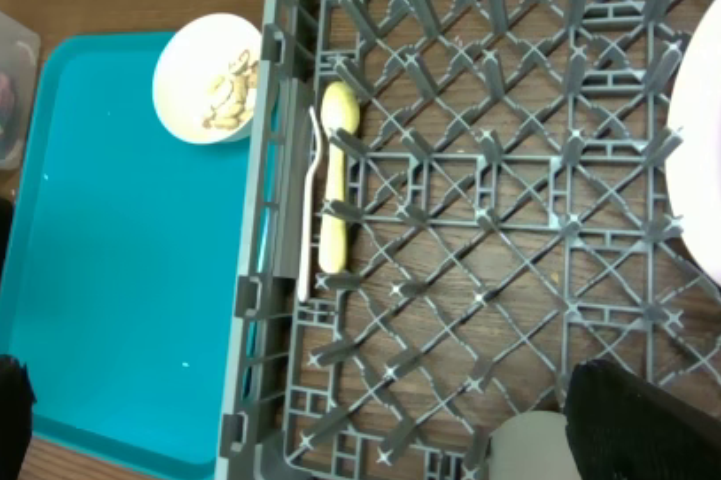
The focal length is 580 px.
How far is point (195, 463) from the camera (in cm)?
49.3
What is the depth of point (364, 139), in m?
0.482
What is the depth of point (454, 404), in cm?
41.7
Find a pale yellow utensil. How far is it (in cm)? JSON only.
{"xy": [341, 116], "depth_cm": 46.6}
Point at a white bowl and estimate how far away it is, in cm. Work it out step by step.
Location: (209, 41)
Opposite edges: (197, 144), (212, 15)
Apparent size = √((212 - 197)² + (144 - 15)²) = 130 px
Real size ≈ 11.8 cm
Distance from the camera = focal length × real size / apparent size = 580 × 11.8 / 130 = 52.6 cm
